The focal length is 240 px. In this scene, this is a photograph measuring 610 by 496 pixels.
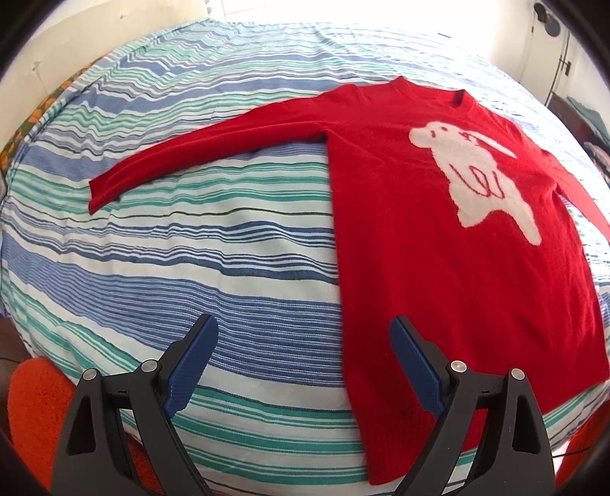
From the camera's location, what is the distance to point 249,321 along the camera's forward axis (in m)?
0.14

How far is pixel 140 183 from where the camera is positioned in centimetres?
23.2

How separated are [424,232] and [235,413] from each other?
7.05 inches

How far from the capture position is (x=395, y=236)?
0.538 ft

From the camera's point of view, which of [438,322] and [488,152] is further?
[488,152]

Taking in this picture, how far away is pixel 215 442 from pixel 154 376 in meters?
0.07

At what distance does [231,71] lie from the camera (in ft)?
1.32

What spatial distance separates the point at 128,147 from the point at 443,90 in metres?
0.58

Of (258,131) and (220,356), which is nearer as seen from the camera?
(220,356)

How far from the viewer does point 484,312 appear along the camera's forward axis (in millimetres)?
127

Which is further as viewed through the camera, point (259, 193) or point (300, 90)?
point (300, 90)

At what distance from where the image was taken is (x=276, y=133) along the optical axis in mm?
239

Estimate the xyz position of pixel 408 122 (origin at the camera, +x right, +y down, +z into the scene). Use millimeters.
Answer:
(142, -173, 257)

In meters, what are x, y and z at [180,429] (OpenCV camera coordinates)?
(-0.072, 0.104, 0.094)

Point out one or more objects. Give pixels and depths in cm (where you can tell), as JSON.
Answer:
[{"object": "orange rug", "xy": [34, 411]}, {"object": "small red sweater", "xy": [450, 267], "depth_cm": 14.8}, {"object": "striped bedspread", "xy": [190, 248], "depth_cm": 17.5}]

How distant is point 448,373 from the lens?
0.214 feet

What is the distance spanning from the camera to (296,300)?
149 mm

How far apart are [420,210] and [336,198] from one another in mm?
73
